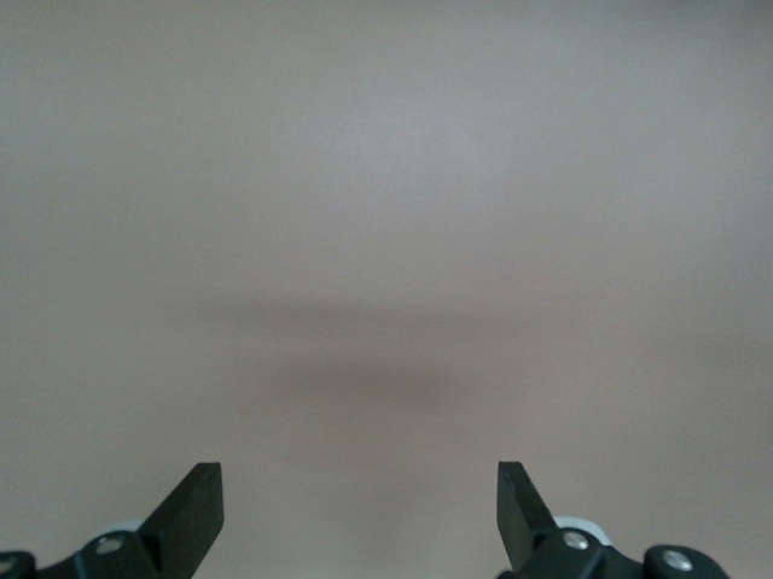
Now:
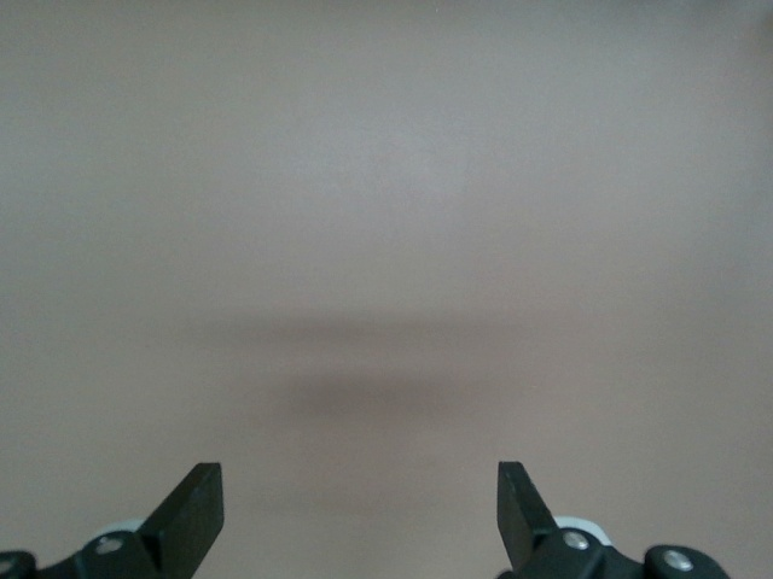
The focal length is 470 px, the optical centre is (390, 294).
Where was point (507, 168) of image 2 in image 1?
[552, 154]
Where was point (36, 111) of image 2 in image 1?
[111, 74]
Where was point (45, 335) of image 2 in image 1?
[106, 287]
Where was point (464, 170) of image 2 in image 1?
[510, 154]
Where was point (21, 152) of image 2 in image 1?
[94, 112]
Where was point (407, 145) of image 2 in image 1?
[458, 127]
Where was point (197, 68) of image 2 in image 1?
[264, 40]
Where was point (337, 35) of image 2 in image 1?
[399, 16]
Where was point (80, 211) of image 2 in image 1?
[145, 172]
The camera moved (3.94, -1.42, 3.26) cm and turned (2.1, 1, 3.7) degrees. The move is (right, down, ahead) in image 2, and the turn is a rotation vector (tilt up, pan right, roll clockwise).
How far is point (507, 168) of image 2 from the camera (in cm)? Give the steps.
Match in image 1: (552, 154)
Lens distortion: small
Without the rotation = (552, 154) rotated by (-2.1, -1, -3.7) degrees = (533, 164)
Disparity in x = 533 - 507 = 26 px
Pixels from centre = 533 - 390 = 143 px
Depth = (focal length * move right - pixels from centre * move ahead) / disparity = (470 * 3.94 - 143 * 3.26) / 26 = (1851.8 - 466.18) / 26 = 1385.62 / 26 = 53.3 cm
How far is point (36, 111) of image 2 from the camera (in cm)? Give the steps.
Match in image 1: (111, 74)
Lens distortion: small
Without the rotation = (111, 74) rotated by (-2.1, -1, -3.7) degrees = (91, 111)
Disparity in x = 91 - 36 = 55 px
Pixels from centre = 91 - 390 = -299 px
Depth = (focal length * move right - pixels from centre * move ahead) / disparity = (470 * 3.94 - (-299) * 3.26) / 55 = (1851.8 - (-974.74)) / 55 = 2826.54 / 55 = 51.4 cm
